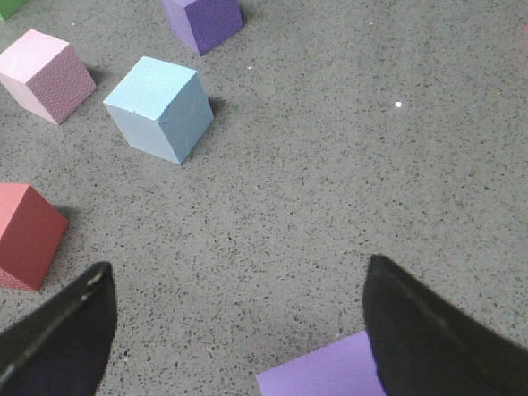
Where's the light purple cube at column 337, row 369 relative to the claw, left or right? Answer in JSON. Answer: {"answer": "right"}
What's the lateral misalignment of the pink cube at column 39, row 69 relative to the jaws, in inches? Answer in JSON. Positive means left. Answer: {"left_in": 7.4}
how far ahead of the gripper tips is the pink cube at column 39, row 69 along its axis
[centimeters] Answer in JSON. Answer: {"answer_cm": 31.7}
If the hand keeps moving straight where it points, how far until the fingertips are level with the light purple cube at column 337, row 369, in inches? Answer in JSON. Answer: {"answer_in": 2.9}
